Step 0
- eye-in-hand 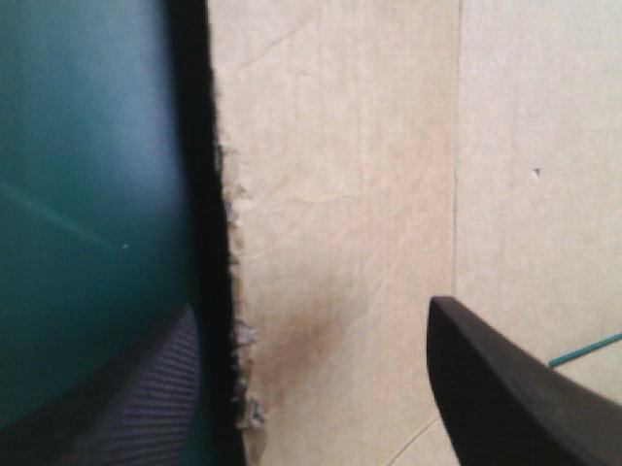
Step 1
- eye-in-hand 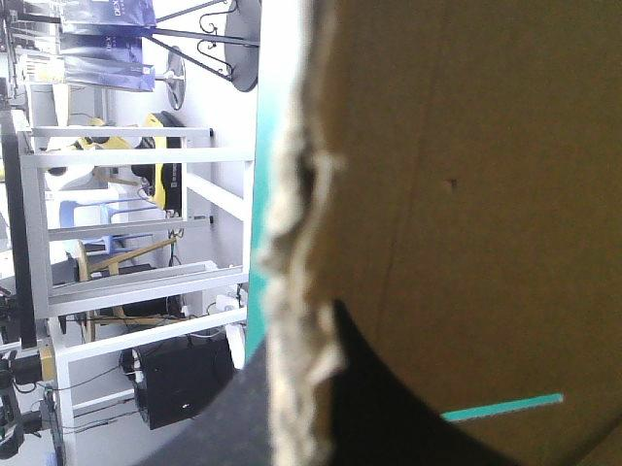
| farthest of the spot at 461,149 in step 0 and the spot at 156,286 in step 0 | The spot at 461,149 in step 0 |
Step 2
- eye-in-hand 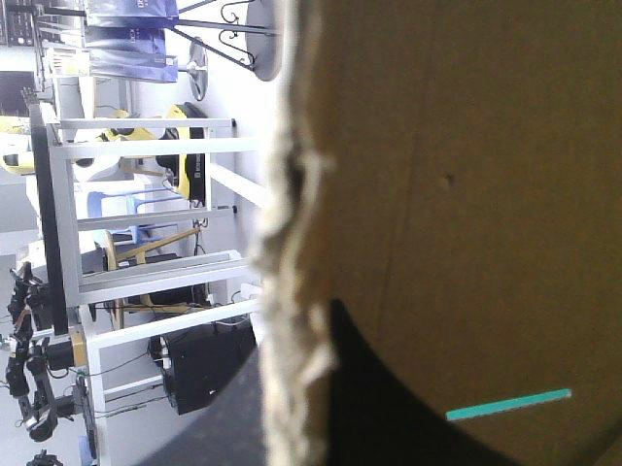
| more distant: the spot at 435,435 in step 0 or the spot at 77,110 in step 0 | The spot at 435,435 in step 0 |
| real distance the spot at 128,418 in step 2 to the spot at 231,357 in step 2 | 721 millimeters |
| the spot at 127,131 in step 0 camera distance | 128 millimeters |
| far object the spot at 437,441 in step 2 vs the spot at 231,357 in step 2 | The spot at 231,357 in step 2 |
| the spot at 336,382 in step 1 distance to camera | 80 millimeters |
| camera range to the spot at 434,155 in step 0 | 170 millimeters |
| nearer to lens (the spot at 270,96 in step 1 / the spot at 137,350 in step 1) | The spot at 270,96 in step 1 |
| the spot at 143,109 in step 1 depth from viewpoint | 3846 millimeters |
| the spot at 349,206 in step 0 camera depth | 149 millimeters |
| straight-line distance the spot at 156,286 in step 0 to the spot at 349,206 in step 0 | 62 millimeters |
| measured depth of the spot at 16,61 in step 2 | 3189 millimeters |
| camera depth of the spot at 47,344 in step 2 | 2116 millimeters |
